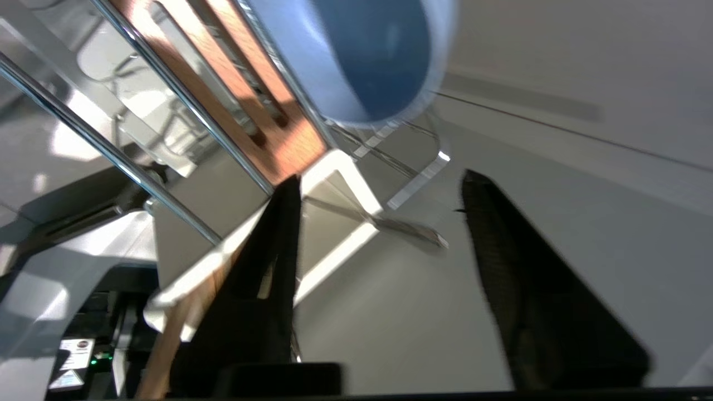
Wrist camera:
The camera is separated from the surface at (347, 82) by 21.7 centimeters.
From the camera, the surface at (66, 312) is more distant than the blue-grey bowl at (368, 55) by 29.7 centimeters.
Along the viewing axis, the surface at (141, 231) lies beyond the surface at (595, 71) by 25.9 centimeters.
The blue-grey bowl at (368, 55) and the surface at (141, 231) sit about 44.6 centimeters from each other.
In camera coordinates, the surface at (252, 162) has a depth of 20.5 centimeters.
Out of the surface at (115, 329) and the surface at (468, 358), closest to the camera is the surface at (468, 358).
